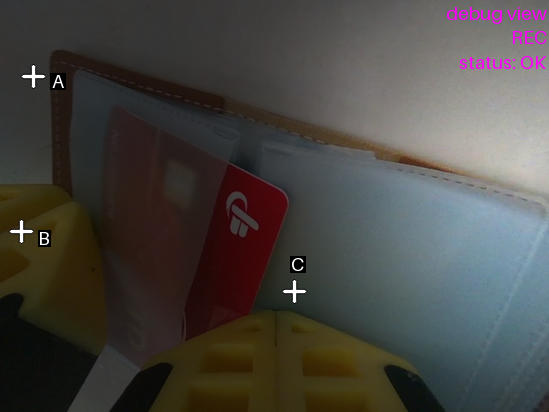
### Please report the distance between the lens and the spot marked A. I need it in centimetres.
Around 10.9 cm.

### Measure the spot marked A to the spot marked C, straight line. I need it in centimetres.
Around 10.9 cm.

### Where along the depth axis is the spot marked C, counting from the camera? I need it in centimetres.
Around 8.4 cm.

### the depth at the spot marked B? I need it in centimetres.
Around 8.4 cm.

